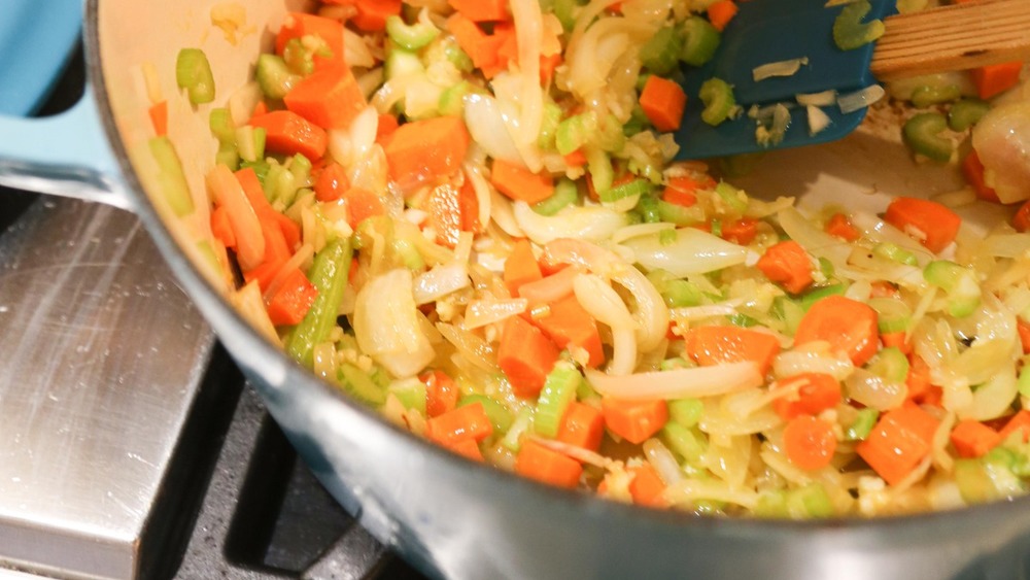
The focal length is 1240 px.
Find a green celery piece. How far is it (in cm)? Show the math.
Pixel: (324, 302)
Opposite edges: (300, 363), (343, 238)
Apparent span = √((343 − 300)² + (363 − 238)²) = 132 px
Physical span ≈ 3.3 cm
Distance = focal length × physical span / apparent span = 1240 × 3.3 / 132 = 31.0 cm
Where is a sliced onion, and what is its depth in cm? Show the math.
Pixel: (678, 381)
Opposite edges: (591, 385), (760, 377)
Apparent span = √((760 − 591)² + (385 − 377)²) = 169 px
Physical span ≈ 4.2 cm
Distance = focal length × physical span / apparent span = 1240 × 4.2 / 169 = 30.8 cm
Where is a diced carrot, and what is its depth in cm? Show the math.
Pixel: (730, 346)
Opposite edges: (684, 342), (779, 350)
Apparent span = √((779 − 684)² + (350 − 342)²) = 95 px
Physical span ≈ 2.4 cm
Distance = focal length × physical span / apparent span = 1240 × 2.4 / 95 = 31.3 cm
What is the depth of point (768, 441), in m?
0.305
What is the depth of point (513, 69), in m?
0.359
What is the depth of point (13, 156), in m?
0.251
